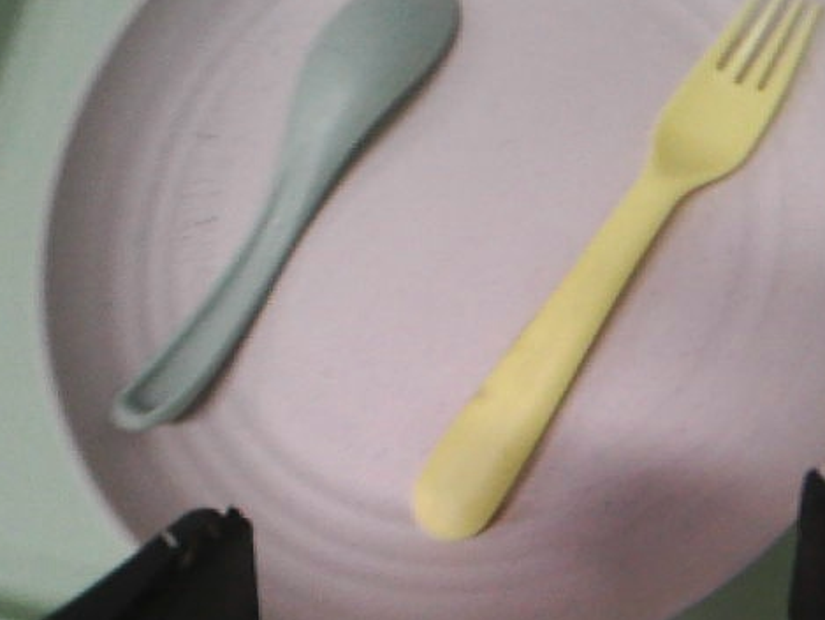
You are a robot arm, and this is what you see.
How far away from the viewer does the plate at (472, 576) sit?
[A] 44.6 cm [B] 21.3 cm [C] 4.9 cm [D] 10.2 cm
B
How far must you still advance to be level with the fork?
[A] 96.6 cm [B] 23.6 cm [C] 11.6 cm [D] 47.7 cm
C
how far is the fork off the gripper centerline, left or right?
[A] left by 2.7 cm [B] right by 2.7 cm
B
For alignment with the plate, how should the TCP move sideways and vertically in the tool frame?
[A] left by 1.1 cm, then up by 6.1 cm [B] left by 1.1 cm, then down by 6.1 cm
B
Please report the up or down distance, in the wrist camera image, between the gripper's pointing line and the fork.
up by 0.8 cm
